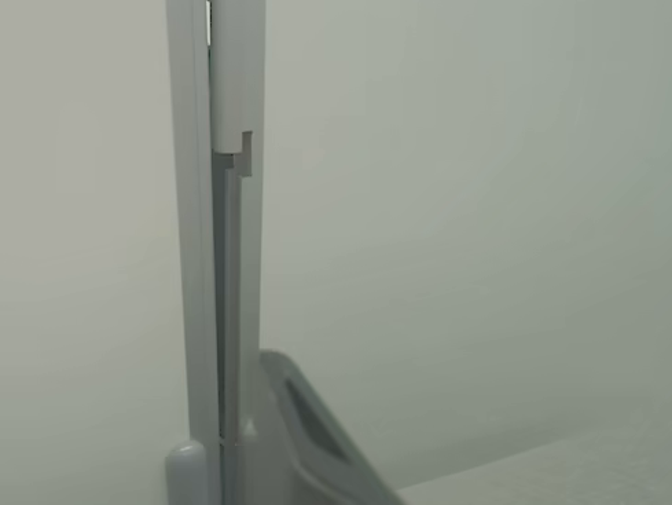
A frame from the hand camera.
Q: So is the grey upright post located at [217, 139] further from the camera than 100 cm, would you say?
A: No.
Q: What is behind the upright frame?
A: Plain, pale wall-like surfaces
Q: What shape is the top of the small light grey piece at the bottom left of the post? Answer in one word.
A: Rounded
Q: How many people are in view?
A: There are no people in view.
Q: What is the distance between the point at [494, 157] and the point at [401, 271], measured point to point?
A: Approx. 12.2 cm.
